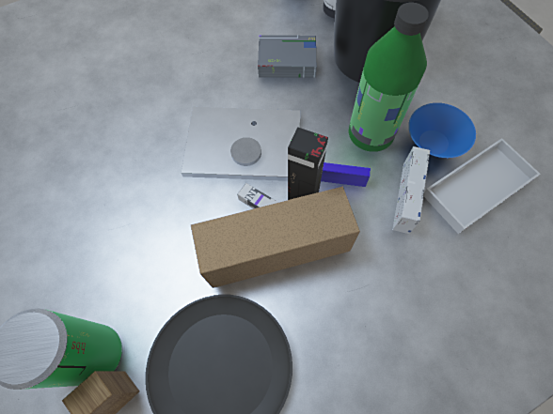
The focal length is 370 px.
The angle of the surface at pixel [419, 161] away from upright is 90°.
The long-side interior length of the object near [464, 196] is 0.135 m.
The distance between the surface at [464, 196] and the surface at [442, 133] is 0.103 m.
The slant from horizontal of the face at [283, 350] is 28°.
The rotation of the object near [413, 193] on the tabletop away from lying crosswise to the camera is 74°.
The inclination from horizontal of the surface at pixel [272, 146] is 0°.
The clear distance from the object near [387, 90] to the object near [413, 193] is 0.034 m.
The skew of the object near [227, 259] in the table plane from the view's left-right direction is 15°.
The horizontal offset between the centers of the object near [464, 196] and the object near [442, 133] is 0.088 m.
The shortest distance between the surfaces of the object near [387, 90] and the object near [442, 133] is 0.010 m.
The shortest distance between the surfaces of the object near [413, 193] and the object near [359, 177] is 0.045 m.
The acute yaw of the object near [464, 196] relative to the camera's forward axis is 60°.
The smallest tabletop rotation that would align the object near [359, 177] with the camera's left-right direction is 9°.
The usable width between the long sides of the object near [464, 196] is 0.064 m.
